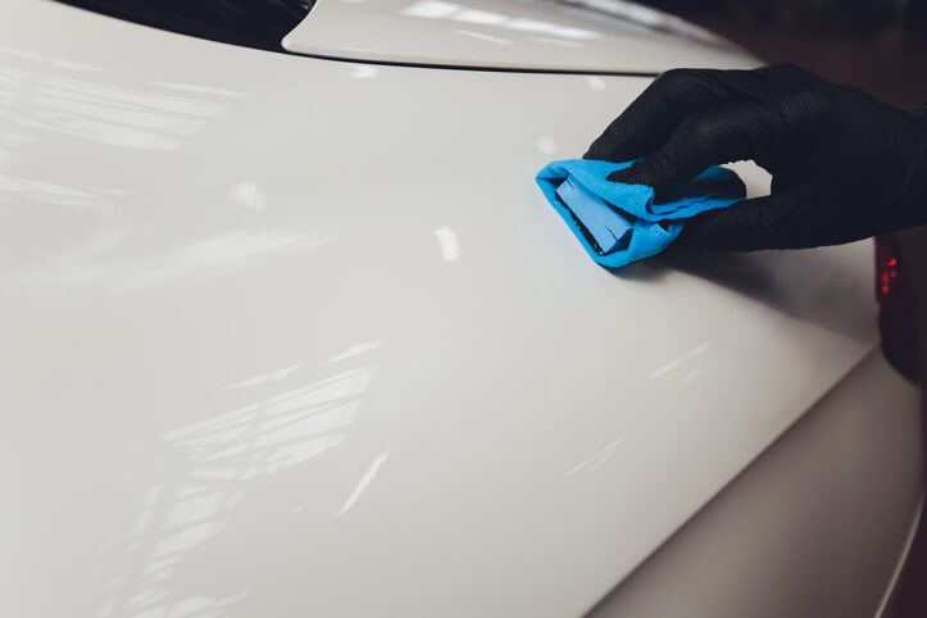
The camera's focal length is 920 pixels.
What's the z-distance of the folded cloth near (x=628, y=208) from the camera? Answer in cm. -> 44
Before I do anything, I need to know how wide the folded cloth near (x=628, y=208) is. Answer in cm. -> 5
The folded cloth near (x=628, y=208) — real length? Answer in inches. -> 4
